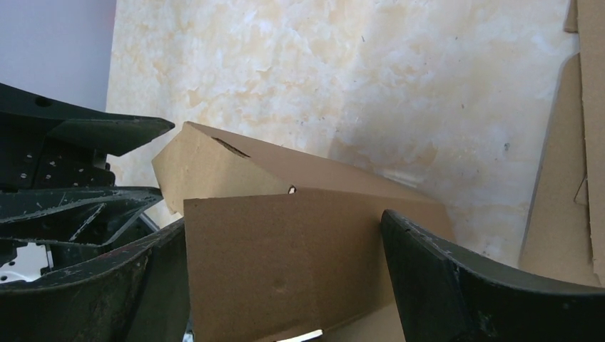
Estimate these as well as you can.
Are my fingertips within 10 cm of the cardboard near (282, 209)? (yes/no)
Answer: Yes.
